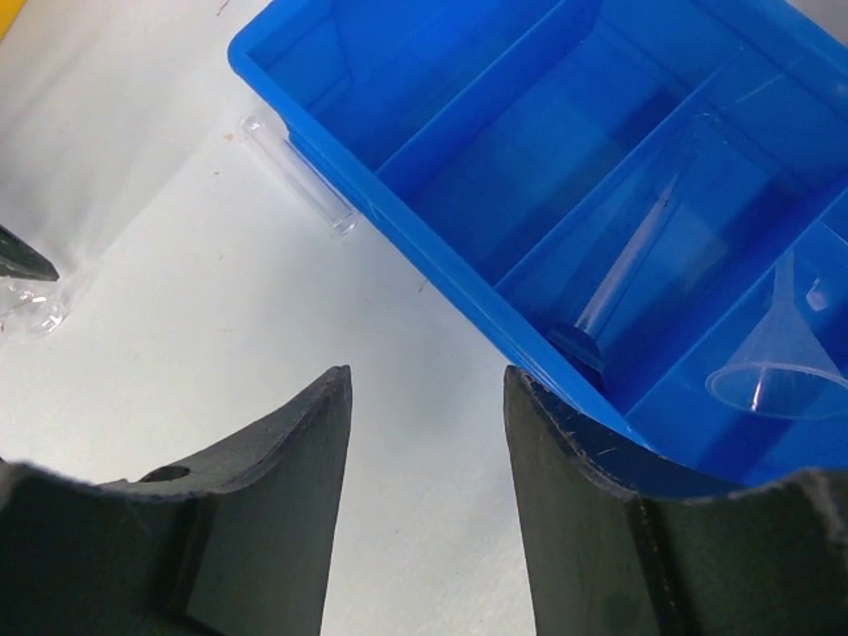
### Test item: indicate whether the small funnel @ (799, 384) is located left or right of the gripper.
right

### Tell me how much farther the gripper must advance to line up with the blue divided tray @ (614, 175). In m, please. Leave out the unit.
0.141

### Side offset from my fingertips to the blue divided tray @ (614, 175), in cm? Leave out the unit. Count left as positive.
-9.4

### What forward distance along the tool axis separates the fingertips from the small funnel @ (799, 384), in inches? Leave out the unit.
2.5

